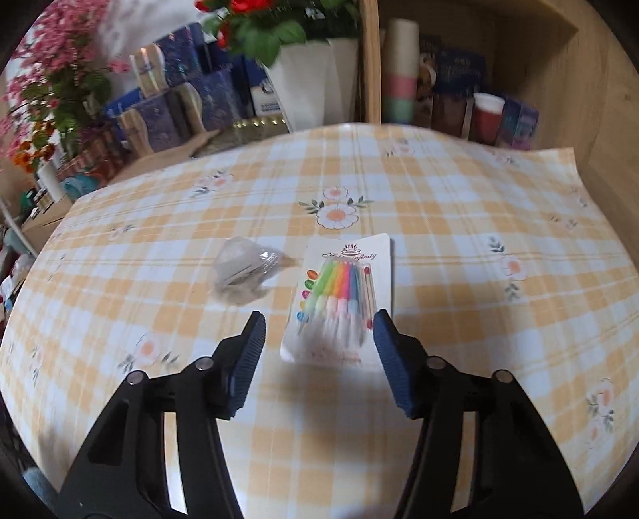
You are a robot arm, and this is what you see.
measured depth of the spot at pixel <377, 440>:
0.108 m
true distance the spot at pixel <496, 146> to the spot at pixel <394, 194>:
0.335 m
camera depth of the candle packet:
0.174 m
